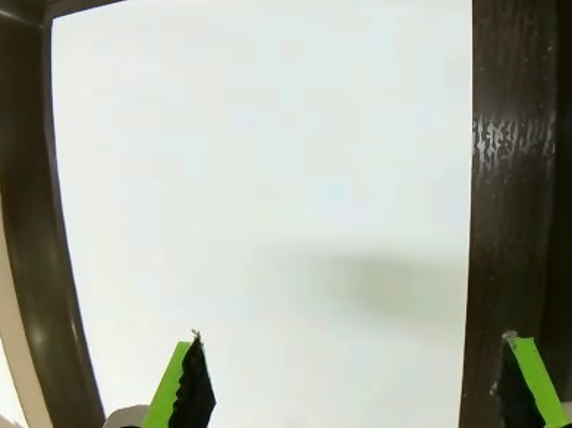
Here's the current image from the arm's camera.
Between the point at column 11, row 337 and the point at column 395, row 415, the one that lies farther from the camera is the point at column 11, row 337.
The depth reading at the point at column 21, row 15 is 0.247 m.
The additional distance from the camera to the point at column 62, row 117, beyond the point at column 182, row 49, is 0.045 m.
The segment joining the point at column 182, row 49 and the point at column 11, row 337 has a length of 0.270 m.
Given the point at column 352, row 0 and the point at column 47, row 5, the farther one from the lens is the point at column 47, row 5.
